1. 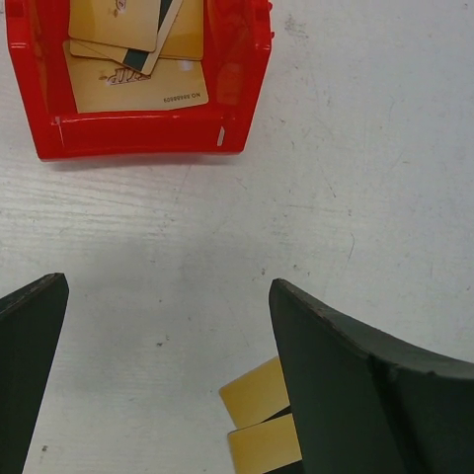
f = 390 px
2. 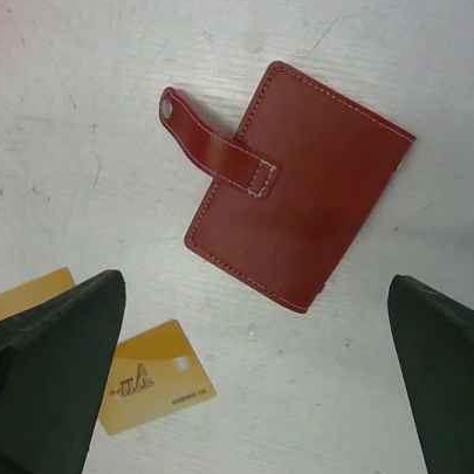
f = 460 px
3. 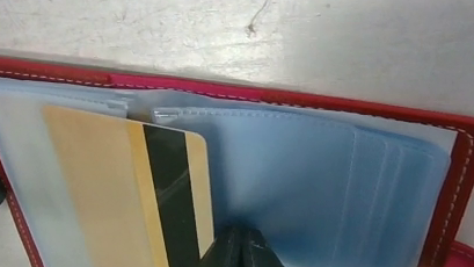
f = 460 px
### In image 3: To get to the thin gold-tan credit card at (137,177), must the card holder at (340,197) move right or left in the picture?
Left.

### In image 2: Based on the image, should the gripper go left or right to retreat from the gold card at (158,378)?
Right.

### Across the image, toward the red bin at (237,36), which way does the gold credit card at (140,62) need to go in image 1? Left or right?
Right.

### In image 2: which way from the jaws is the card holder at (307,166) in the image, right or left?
Right.

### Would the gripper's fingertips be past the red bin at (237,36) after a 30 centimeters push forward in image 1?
Yep.

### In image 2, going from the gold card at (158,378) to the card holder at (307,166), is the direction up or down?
Up.

